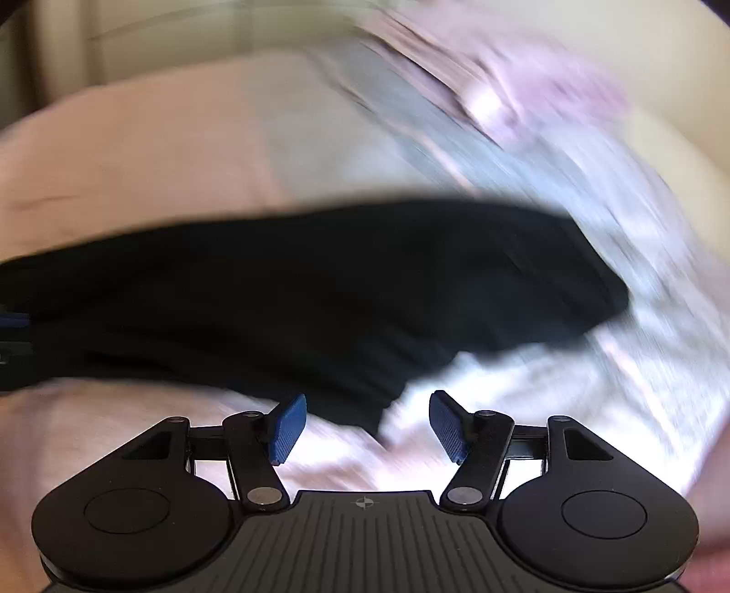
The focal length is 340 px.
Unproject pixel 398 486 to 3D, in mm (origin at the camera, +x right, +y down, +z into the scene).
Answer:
(28, 117, 217)

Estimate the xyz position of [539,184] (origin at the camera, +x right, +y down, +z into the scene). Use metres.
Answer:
(0.332, -0.246, 0.527)

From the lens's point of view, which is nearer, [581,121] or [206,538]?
[206,538]

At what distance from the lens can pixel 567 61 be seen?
519mm

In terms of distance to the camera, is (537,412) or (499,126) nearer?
(537,412)

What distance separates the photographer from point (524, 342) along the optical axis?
0.991 ft

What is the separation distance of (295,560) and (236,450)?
0.037 m

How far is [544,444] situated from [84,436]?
306 millimetres

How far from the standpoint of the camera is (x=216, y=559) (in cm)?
4.0

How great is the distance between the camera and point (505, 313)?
0.314 metres

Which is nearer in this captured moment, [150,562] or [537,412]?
[150,562]

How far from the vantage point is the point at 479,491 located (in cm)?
5.9

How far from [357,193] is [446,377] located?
0.295m

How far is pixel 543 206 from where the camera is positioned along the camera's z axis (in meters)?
0.494

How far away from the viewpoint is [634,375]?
0.289 m

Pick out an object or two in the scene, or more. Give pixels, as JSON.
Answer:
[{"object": "black garment", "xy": [320, 292]}]

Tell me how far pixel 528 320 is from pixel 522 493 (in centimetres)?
29.4

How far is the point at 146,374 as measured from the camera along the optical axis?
0.240 meters
